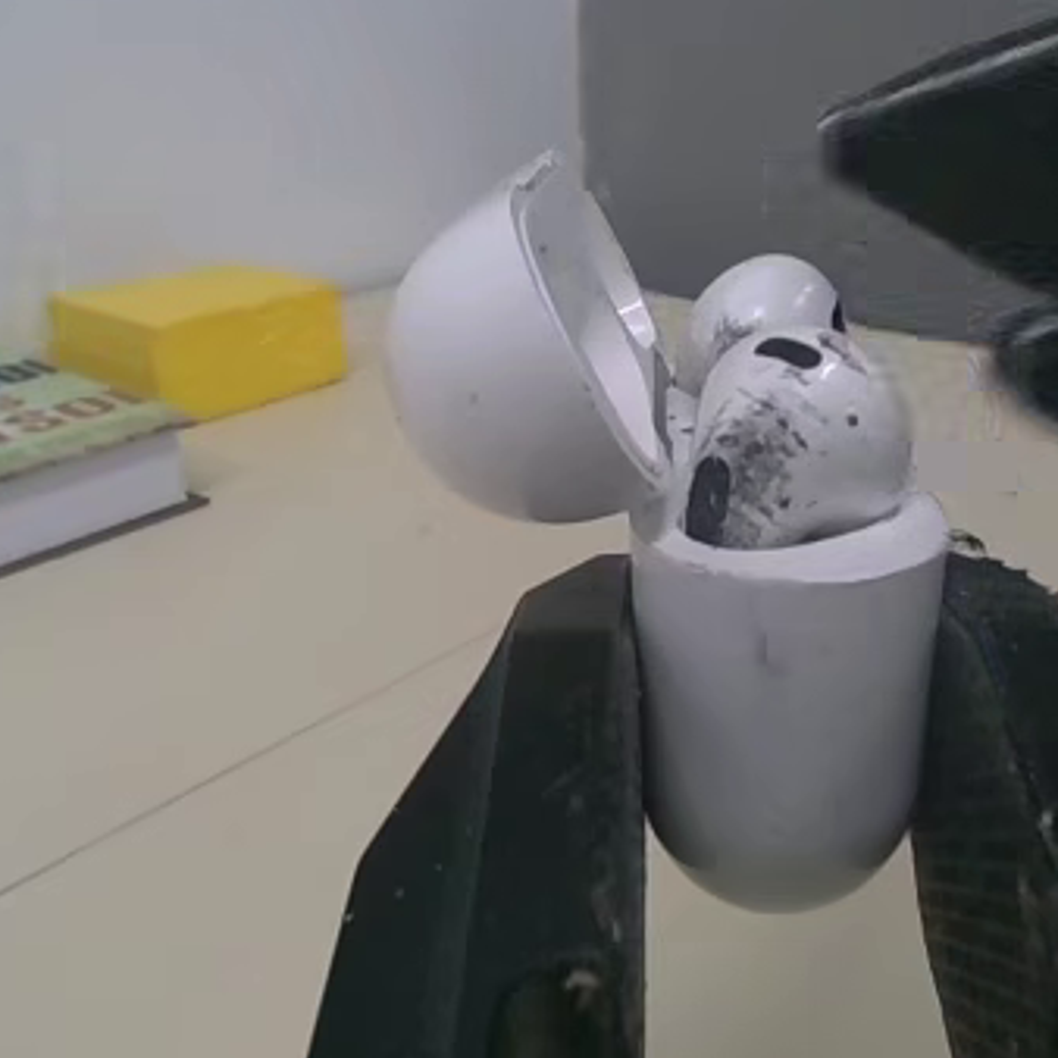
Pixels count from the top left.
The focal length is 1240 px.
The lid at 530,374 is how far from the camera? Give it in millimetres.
Roughly 67 millimetres
